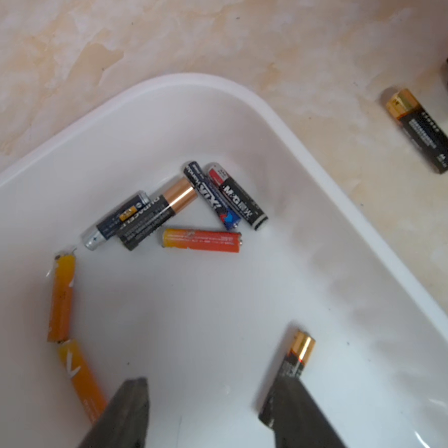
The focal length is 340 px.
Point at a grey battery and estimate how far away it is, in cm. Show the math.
Pixel: (106, 228)
Edges: (84, 245), (147, 196)
Apparent size = sqrt((147 - 84)^2 + (245 - 196)^2) = 80 px
True size: about 4.4 cm
Distance from the camera = focal length * true size / apparent size = 340 * 4.4 / 80 = 18.7 cm
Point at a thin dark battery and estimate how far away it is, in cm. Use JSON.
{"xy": [403, 106], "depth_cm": 19.5}
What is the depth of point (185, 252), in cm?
19.2
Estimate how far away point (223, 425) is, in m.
0.17
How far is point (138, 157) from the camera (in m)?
0.18
